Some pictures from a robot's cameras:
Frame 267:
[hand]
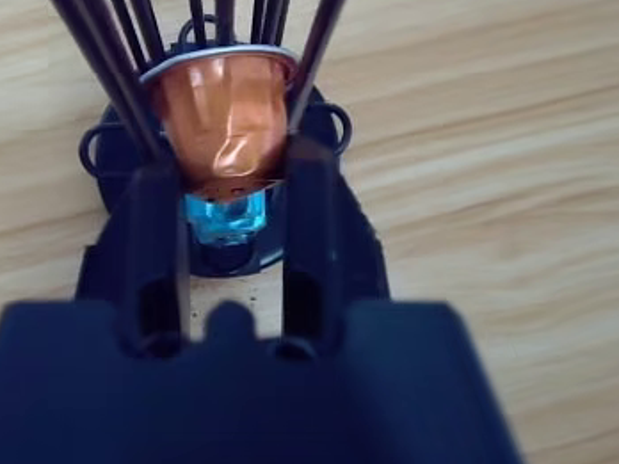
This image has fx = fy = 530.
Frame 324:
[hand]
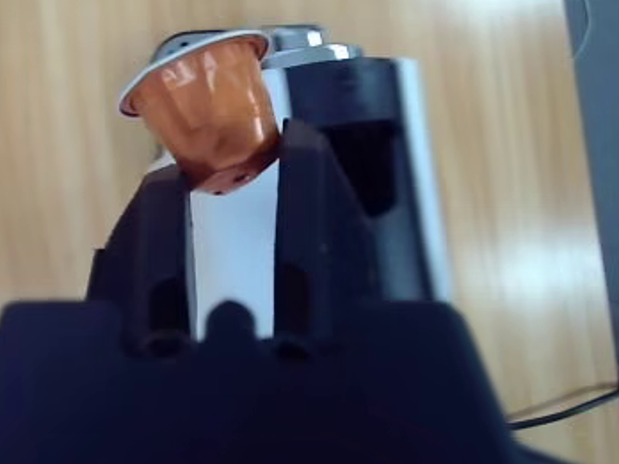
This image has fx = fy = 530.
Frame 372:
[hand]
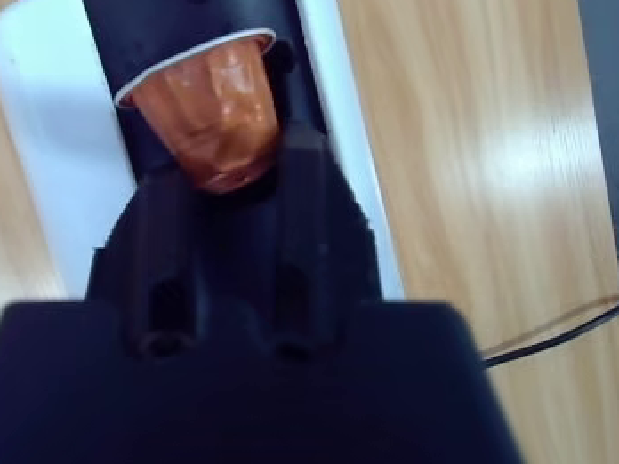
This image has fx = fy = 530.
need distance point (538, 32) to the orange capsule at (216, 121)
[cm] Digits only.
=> 40.3
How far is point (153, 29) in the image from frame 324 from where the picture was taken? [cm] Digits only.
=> 37.2
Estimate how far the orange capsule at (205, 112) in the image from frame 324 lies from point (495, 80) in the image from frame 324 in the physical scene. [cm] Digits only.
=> 45.4
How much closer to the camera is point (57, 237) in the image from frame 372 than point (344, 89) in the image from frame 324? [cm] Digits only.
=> 6.6
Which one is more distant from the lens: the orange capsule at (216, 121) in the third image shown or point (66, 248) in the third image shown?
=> point (66, 248) in the third image shown
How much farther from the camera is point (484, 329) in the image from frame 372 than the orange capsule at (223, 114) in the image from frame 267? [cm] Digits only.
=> 35.0
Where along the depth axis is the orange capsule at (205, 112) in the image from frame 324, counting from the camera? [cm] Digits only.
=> 10.0
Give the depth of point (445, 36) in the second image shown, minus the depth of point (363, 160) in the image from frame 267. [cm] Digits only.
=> 22.6
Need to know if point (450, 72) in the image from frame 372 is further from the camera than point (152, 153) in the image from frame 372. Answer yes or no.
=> yes
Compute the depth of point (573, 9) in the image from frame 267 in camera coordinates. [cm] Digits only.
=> 27.1
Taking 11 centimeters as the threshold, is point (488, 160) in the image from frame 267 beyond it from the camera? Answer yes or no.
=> yes
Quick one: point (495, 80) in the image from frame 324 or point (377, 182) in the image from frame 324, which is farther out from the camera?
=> point (495, 80) in the image from frame 324
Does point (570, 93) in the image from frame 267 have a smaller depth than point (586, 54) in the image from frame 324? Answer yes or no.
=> yes
